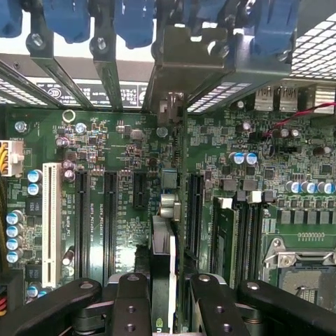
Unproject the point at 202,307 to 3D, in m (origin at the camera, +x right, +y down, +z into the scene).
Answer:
(0.010, 0.043, 0.085)

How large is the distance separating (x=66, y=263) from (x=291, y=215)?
0.561 feet

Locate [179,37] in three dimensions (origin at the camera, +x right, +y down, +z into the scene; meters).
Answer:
(0.004, -0.043, 0.091)

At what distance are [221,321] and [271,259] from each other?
157 mm

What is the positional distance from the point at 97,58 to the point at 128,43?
13mm

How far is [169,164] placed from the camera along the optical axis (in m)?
0.204

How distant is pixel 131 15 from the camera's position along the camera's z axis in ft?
0.254

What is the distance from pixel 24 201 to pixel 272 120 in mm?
192

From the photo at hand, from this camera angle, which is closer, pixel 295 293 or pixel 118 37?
pixel 118 37

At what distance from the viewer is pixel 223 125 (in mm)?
207

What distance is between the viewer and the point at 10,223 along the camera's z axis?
183mm

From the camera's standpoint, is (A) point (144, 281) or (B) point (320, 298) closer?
(A) point (144, 281)

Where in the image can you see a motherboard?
[101,146]

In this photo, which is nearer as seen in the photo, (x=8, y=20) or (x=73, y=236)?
(x=8, y=20)

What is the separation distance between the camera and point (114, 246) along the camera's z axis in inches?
7.90

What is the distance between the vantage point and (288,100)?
0.196 m

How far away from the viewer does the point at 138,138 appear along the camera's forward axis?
0.651ft

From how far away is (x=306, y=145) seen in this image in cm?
21.7
